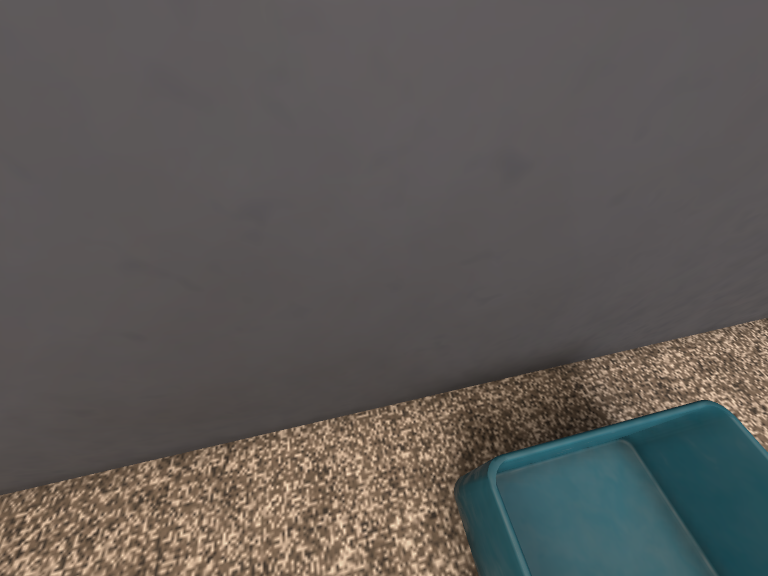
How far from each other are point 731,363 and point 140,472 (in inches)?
50.91

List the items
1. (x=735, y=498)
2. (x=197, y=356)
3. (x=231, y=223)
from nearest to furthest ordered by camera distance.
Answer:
(x=231, y=223) < (x=197, y=356) < (x=735, y=498)

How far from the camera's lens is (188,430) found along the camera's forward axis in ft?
1.641

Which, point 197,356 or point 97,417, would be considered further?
point 97,417

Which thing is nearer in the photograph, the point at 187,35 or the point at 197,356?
the point at 187,35

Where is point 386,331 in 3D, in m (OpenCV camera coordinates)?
(0.003, 0.056, 0.391)

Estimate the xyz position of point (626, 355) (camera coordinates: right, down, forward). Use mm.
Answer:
(580, 162, 726)

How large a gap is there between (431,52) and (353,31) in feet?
0.141

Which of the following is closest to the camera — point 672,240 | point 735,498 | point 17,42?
point 17,42

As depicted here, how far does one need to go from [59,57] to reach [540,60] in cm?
24.1

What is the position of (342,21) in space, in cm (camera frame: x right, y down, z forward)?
(-2.0, -12.7, 14.5)

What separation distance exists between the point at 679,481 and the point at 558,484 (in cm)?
19.0

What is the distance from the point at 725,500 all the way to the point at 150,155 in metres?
0.803

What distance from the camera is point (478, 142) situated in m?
0.211

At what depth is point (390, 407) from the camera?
642mm

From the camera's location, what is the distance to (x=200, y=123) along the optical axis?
165 mm

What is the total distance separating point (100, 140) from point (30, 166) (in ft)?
0.136

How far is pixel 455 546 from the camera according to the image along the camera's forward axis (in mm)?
506

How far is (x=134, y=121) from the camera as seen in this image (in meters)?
0.157

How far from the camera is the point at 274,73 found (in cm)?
15.5

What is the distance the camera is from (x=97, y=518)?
1.704 feet

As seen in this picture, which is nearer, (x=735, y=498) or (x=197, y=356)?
(x=197, y=356)

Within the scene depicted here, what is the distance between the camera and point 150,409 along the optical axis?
41.1 cm
